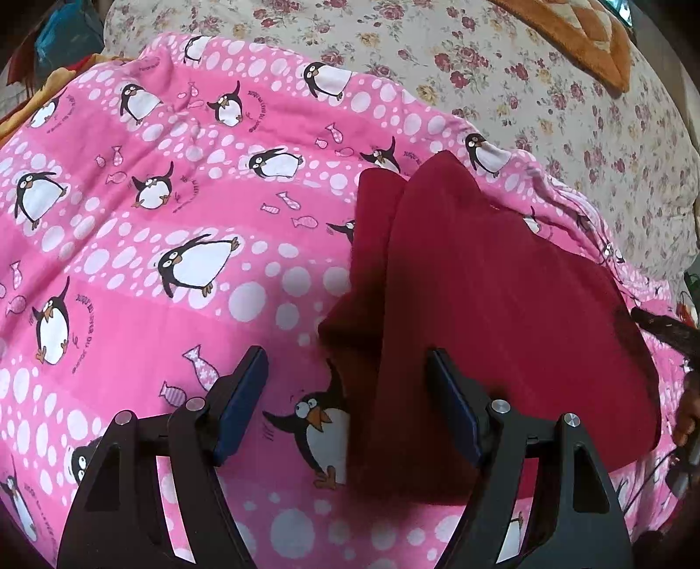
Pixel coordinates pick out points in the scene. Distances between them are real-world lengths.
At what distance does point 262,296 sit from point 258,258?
0.093 feet

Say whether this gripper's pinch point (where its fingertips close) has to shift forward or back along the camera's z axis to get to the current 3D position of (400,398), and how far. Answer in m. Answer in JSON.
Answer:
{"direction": "back", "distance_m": 0.030}

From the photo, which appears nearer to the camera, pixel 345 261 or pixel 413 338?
pixel 413 338

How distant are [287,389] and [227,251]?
90 millimetres

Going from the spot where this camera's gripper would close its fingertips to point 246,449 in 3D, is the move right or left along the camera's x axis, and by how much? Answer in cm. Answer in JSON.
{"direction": "left", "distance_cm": 4.1}

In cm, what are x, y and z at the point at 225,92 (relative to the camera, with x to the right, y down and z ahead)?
(-13.7, -22.1, 22.5)

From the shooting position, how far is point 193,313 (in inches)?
4.83

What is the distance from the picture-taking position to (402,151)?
255 millimetres

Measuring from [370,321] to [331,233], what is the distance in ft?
0.287

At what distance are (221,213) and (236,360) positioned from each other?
114 millimetres

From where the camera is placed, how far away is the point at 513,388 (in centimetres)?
11.2

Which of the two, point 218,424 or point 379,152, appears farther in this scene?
point 379,152

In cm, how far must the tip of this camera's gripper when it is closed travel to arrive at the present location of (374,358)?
1.4

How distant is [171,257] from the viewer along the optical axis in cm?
14.4

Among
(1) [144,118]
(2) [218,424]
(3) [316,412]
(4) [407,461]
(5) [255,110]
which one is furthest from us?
(5) [255,110]

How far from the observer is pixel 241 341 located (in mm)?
122

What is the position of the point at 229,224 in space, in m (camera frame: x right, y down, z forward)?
(-0.079, -0.043, 0.169)

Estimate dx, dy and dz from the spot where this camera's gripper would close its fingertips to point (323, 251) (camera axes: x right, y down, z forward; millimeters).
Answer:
(-15, -57, 44)

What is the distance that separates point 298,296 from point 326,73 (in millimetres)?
235

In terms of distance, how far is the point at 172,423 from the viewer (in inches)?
2.37

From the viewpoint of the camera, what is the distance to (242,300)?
13.4 cm

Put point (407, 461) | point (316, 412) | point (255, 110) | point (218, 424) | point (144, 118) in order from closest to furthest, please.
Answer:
point (218, 424) < point (407, 461) < point (316, 412) < point (144, 118) < point (255, 110)

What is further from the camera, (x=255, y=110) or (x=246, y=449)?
(x=255, y=110)

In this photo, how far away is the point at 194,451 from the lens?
0.173 feet

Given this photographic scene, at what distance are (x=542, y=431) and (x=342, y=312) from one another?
0.329ft

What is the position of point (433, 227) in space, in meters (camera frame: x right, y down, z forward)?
(0.053, -0.036, 0.157)

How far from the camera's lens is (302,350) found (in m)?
0.128
